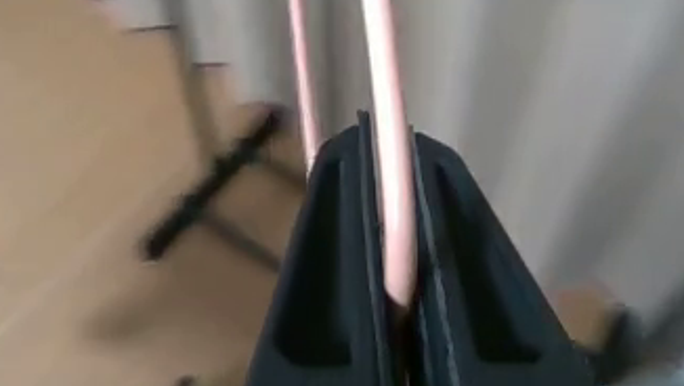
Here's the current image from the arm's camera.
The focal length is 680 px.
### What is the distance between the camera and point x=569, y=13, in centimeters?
79.6cm

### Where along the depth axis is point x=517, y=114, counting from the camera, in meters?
0.986m

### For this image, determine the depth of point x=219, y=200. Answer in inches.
49.6in

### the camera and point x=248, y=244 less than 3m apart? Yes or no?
yes

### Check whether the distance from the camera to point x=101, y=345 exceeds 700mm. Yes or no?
yes

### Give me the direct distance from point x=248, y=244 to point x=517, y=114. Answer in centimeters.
52.1cm

